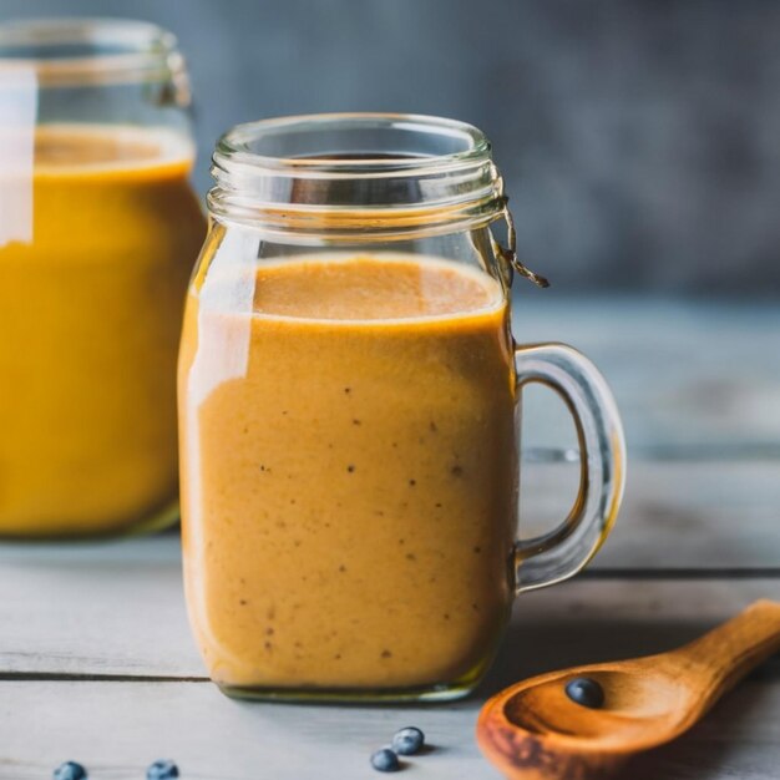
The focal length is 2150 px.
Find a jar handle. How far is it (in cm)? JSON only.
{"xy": [592, 471], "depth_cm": 52.7}
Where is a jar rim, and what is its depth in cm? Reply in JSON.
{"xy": [355, 175], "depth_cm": 48.4}
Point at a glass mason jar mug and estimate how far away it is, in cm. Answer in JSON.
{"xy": [368, 414], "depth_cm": 48.6}
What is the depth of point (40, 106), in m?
0.590
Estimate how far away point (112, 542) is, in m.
0.613
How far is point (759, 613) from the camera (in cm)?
54.2
